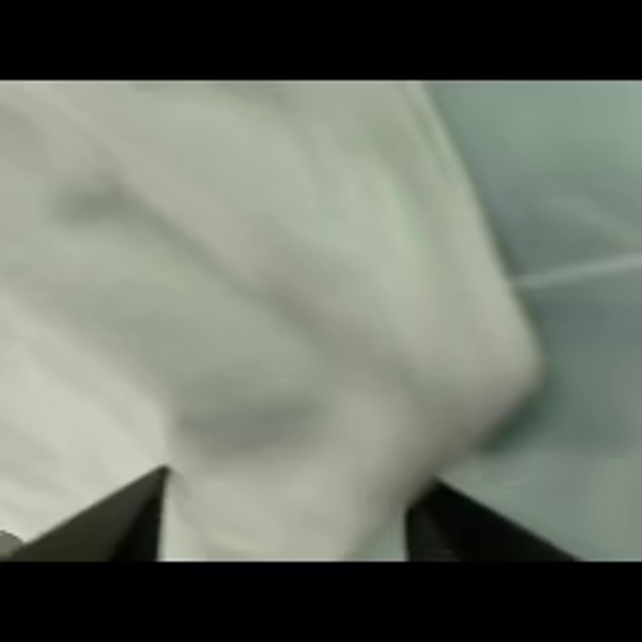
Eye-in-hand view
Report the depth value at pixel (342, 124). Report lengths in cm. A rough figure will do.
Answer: 13 centimeters
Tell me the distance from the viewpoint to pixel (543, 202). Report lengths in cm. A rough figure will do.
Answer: 13 centimeters
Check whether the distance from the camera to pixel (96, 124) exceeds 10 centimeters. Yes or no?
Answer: yes
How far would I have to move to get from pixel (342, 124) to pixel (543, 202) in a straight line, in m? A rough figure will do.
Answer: 0.04 meters
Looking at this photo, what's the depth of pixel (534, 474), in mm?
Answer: 166 millimeters
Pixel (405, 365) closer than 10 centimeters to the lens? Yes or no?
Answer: no
